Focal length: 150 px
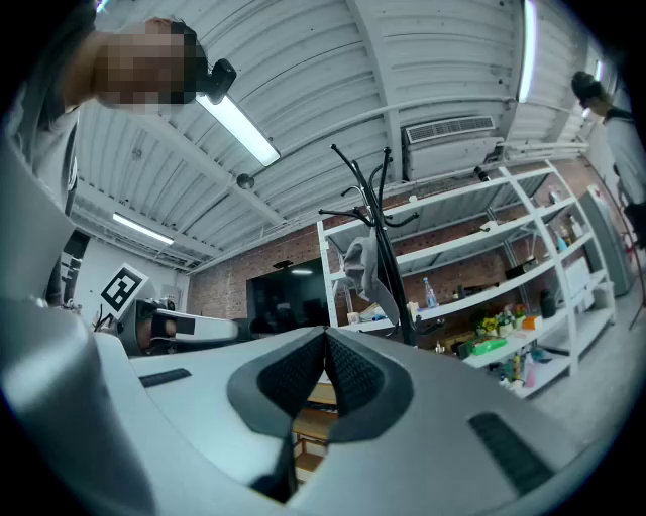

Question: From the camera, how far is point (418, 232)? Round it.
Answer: Roughly 5 feet.

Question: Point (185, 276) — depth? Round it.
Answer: Roughly 11 feet.

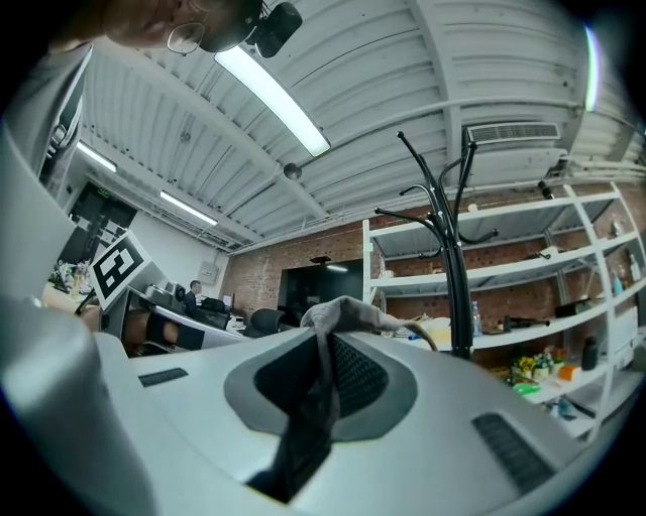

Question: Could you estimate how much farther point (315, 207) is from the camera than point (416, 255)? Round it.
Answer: Roughly 3 feet.

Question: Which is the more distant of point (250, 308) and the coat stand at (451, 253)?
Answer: Point (250, 308).

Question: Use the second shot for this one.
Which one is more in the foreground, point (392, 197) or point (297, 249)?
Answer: Point (392, 197).

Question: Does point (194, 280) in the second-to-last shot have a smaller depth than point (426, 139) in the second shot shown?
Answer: No.

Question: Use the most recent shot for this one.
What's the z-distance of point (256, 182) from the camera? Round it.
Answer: Roughly 7 feet.

